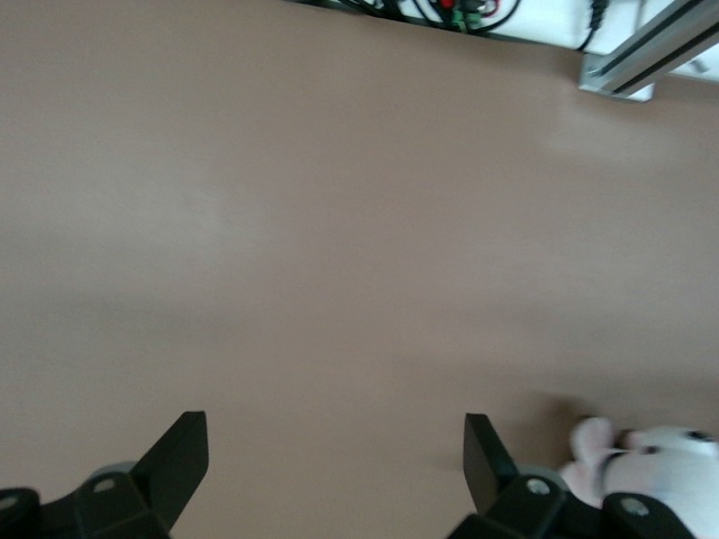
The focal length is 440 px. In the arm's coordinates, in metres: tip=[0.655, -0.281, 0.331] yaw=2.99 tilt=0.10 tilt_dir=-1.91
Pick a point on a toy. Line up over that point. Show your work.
Toy: pixel (663, 463)
Spot straight below the gripper: (349, 331)
Error right in the image: about 0.265 m
Error up in the image: about -0.101 m
Image right, in the arm's axes = (cos(yaw), sin(yaw)) = (cos(2.99), sin(2.99)) = (-0.989, 0.151)
Image up, in the arm's axes = (-sin(yaw), cos(yaw)) = (-0.151, -0.989)
Move = error right * image right + error up * image up = 0.265 * (-0.989, 0.151) + (-0.101) * (-0.151, -0.989) = (-0.247, 0.140) m
Goal = tip + move = (0.655, -0.281) + (-0.247, 0.140) = (0.408, -0.141) m
Distance to move = sqrt((-0.247)^2 + 0.140^2) = 0.284 m
Lined up to begin with (within 0.02 m)? 0.284 >= 0.02, so no
